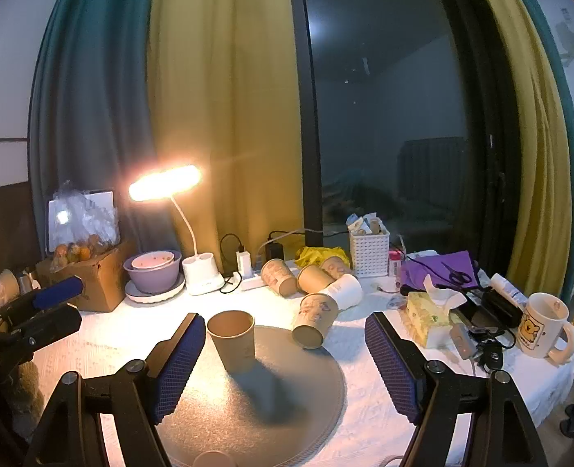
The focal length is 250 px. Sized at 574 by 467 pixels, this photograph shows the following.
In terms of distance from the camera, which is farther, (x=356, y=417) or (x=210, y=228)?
(x=210, y=228)

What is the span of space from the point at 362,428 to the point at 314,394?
3.33 inches

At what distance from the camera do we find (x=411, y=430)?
204 millimetres

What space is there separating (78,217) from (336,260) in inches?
27.56

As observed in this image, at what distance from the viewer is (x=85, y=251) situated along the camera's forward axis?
47.6cm

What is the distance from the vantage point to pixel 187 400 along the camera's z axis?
0.274 meters

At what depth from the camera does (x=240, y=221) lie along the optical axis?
0.668 metres

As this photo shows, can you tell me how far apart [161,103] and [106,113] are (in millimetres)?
204

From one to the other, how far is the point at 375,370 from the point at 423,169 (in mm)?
836

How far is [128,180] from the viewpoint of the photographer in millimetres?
604

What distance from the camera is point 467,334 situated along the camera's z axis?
282mm

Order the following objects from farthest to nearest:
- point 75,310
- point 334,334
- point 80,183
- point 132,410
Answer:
point 80,183
point 334,334
point 75,310
point 132,410

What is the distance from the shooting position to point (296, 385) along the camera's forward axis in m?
0.308

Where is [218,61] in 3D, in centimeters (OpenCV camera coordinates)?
(-17.4, -44.7, 52.3)

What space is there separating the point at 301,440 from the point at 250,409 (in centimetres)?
8.3

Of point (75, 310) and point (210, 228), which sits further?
point (210, 228)

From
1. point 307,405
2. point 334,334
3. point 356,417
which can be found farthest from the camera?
point 334,334

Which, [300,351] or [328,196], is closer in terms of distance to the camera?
[300,351]

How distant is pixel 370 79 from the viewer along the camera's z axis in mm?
742

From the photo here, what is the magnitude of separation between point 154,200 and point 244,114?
32.9 cm

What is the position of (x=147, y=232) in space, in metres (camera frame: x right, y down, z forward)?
(-0.412, -0.006, 0.664)

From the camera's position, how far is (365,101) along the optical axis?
0.750 metres

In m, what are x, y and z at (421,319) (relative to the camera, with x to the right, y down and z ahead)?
(0.226, 0.142, 0.361)
